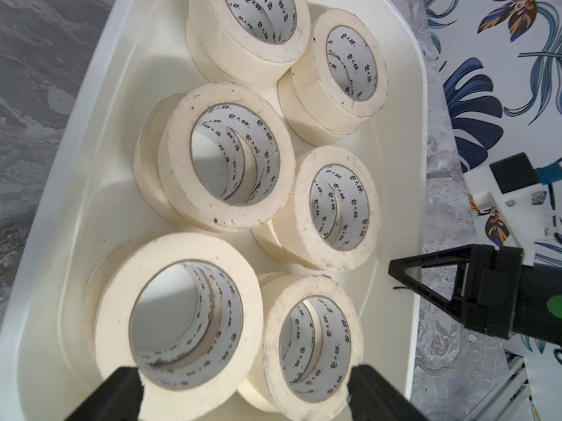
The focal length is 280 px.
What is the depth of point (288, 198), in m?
0.23
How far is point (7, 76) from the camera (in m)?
0.22
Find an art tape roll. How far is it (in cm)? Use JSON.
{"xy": [222, 113], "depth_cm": 21.0}
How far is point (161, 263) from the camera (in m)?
0.16
